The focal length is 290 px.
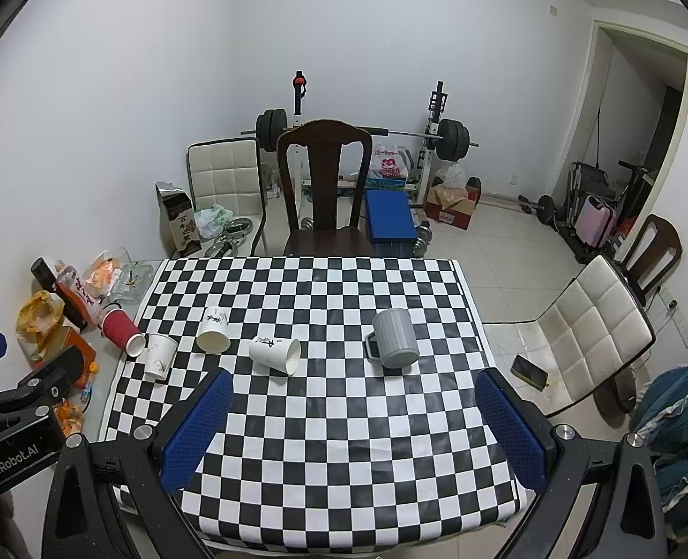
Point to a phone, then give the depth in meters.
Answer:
(529,371), 0.829 meters

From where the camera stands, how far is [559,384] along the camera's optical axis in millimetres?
784

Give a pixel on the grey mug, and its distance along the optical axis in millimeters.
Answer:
(396,339), 527 millimeters

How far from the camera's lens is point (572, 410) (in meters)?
1.063

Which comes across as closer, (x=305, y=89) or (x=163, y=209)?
(x=163, y=209)

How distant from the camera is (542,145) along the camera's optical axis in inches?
80.07

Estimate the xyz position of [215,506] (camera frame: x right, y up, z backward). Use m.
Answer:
(-0.224, -0.381, -0.341)

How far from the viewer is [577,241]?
208.5cm

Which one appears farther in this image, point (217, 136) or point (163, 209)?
point (217, 136)

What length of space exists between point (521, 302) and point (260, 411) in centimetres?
175.5

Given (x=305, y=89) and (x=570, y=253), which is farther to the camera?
(x=570, y=253)

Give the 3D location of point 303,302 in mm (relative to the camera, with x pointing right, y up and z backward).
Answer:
(-93, -54, -664)

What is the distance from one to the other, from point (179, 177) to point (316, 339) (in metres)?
1.137

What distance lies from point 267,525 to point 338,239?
1.184m

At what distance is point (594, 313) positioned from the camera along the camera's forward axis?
70.5cm

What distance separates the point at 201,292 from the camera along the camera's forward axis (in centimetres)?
67.6

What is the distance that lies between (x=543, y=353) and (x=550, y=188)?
236.1 cm

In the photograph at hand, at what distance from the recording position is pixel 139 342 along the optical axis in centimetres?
53.3

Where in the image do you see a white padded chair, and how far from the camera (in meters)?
(586, 334), 0.733 meters

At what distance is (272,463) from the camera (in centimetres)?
41.2
